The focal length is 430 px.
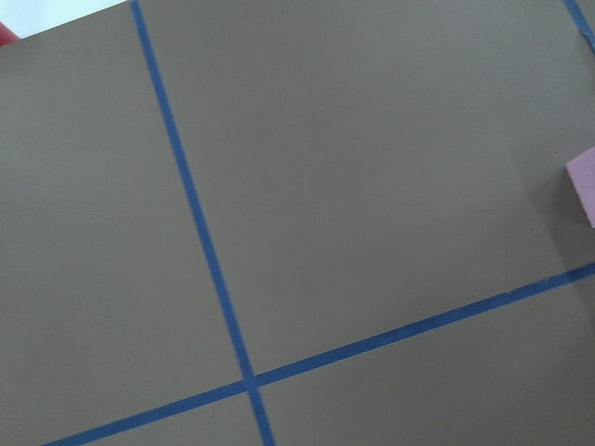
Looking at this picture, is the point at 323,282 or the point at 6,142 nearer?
the point at 323,282

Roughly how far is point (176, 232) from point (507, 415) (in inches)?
12.67

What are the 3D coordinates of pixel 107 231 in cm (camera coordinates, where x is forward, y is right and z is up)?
(40.4, -17.8, -0.6)

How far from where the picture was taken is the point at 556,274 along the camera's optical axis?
36.7 cm

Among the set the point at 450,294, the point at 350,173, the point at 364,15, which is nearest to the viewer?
the point at 450,294

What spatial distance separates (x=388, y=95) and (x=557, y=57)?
160 millimetres

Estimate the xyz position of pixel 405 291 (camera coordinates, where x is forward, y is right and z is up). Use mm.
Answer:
(374, 93, -57)

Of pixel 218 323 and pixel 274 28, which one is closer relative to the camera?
pixel 218 323

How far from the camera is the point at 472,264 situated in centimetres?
37.4

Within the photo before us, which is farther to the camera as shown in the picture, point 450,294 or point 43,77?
point 43,77

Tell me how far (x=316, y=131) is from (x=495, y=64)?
17.9 centimetres

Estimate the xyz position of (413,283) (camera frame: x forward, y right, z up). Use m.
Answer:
(0.375, 0.100, -0.051)

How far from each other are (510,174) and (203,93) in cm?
29.6

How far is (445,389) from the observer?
0.357 m

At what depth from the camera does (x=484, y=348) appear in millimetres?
361

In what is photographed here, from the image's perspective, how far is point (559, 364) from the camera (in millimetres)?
354

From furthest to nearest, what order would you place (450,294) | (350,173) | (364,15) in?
(364,15), (350,173), (450,294)

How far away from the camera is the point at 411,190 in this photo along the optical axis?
389mm

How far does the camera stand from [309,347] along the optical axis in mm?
372

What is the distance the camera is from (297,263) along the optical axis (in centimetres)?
38.5

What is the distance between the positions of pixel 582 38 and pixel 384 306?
312 millimetres

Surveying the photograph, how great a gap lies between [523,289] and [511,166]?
10.9 centimetres

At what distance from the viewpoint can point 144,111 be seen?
1.387 ft
